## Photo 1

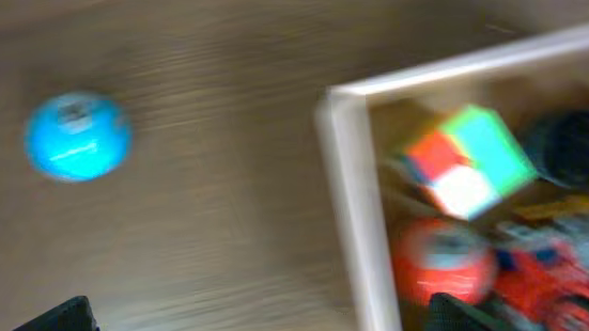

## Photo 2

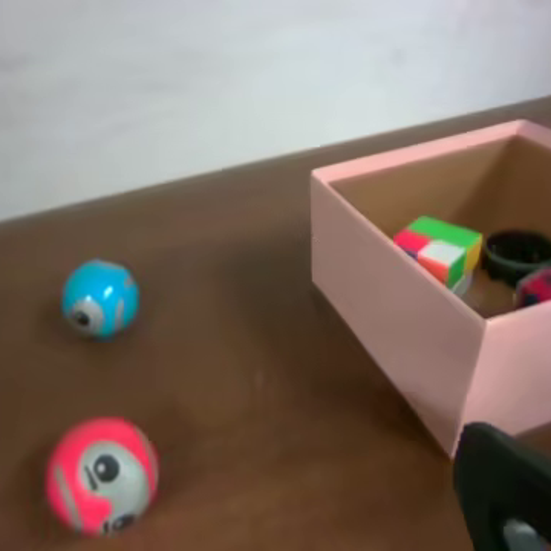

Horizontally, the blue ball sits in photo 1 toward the left.
